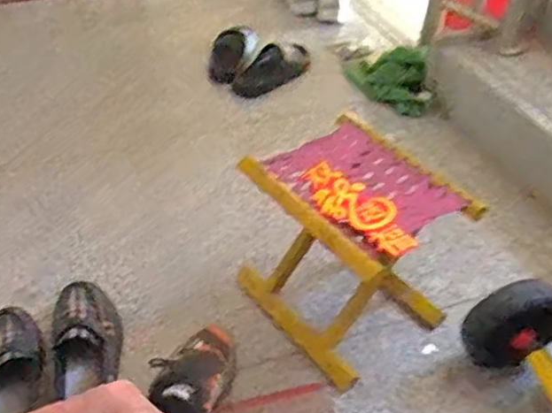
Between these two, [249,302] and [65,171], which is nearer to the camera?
[249,302]

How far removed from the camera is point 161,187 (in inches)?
48.19

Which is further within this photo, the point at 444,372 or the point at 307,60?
the point at 307,60

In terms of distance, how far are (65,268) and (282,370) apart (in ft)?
1.37

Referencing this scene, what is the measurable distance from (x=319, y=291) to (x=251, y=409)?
246 millimetres

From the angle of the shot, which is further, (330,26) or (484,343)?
(330,26)

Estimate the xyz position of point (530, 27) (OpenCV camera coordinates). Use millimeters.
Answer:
(555, -392, 1374)

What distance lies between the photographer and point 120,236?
3.696 feet

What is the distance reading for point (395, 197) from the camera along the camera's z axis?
857 millimetres

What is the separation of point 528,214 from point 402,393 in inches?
19.74

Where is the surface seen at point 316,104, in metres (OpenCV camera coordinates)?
(0.097, -0.243, 1.476)

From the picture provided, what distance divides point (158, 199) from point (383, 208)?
532 millimetres

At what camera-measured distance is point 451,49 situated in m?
1.44

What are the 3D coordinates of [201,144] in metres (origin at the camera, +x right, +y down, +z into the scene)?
(-0.163, -0.135, 1.335)

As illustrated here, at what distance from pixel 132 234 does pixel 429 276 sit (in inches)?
21.26

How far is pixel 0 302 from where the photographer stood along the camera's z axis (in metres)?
1.01

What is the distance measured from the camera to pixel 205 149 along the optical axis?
132.4 centimetres

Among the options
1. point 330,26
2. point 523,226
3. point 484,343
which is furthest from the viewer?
point 330,26

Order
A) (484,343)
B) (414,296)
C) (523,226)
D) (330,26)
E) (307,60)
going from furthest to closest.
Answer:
(330,26) → (307,60) → (523,226) → (414,296) → (484,343)

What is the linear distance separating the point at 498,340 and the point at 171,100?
91.2 cm

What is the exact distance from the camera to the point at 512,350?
0.91 meters

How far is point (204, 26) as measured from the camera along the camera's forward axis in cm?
177.3

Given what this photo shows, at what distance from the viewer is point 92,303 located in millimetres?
980
